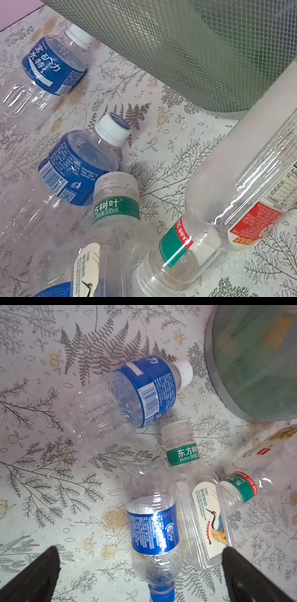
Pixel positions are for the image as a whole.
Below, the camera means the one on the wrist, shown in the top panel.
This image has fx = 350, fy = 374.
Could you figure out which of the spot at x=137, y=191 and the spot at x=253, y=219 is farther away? The spot at x=137, y=191, it's more distant.
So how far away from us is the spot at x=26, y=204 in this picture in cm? Looks like 54.6 cm.
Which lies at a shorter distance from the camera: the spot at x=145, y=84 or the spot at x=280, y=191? Should be the spot at x=280, y=191.
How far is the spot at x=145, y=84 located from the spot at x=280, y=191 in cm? 27.6 cm or so.
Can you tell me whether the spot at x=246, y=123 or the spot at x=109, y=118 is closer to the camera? It's the spot at x=246, y=123.
